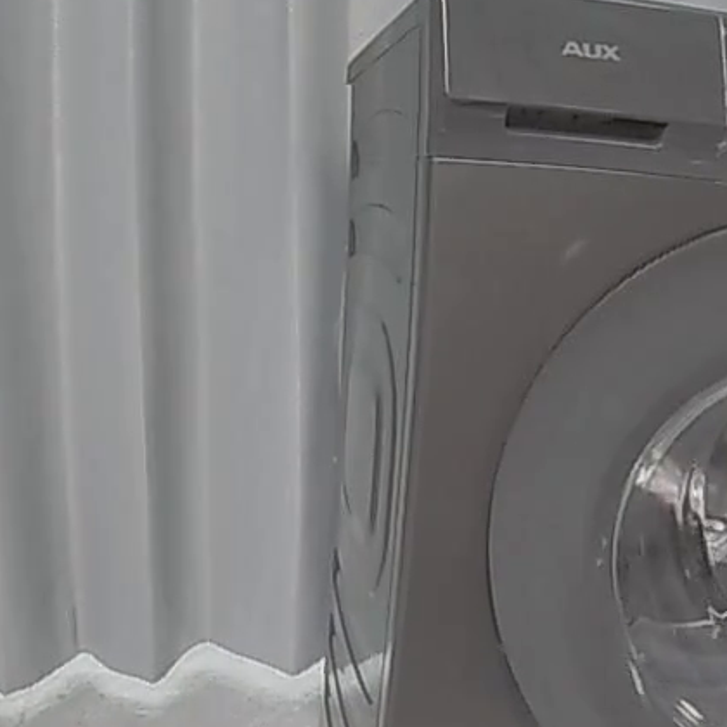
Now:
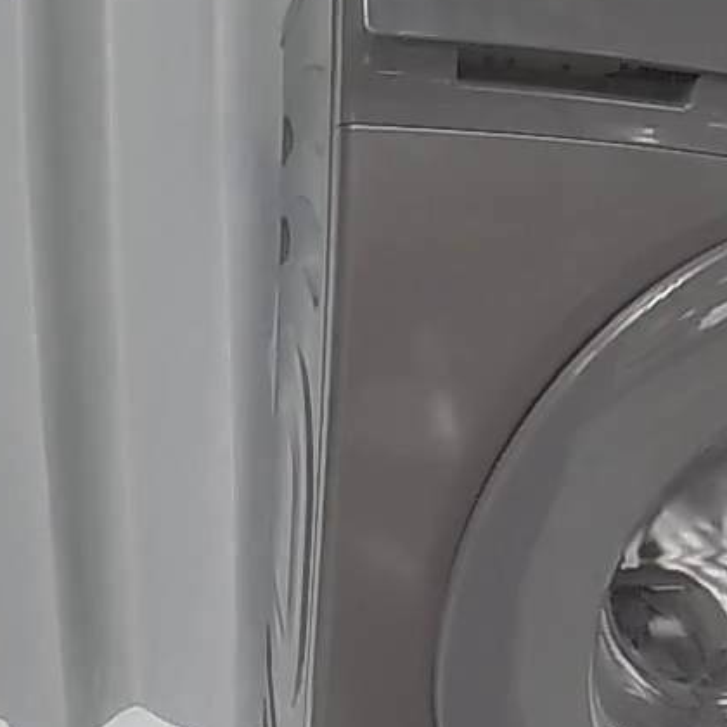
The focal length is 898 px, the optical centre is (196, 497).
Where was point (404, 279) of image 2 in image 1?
[468, 261]
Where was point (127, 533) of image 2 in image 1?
[206, 486]
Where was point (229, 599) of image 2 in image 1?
[293, 540]
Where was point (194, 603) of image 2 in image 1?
[263, 544]
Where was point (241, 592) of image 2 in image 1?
[304, 534]
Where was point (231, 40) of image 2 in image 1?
[302, 75]
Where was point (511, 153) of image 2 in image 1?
[540, 177]
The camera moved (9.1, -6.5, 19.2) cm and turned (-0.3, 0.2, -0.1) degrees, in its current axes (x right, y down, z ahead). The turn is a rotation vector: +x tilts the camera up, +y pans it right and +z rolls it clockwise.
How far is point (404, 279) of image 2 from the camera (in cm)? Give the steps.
Same point in image 1: (468, 261)
Lens distortion: too large to triangulate
Depth by eye ≈ 41.4 cm
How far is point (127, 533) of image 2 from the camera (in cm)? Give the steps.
Same point in image 1: (206, 486)
Lens distortion: small
Corrected for the turn = (206, 486) rotated by (0.3, -0.2, 0.1) degrees = (203, 481)
Shift in x = 203 − 127 = 76 px
Pixels from centre = 203 − 196 = 7 px
Depth = (focal length × move right − pixels from centre × move ahead) ÷ shift = (898 × 9.1 − 7 × 19.2) ÷ 76 = (8171.8 − 134.4) ÷ 76 = 8037.4 ÷ 76 = 105.8 cm
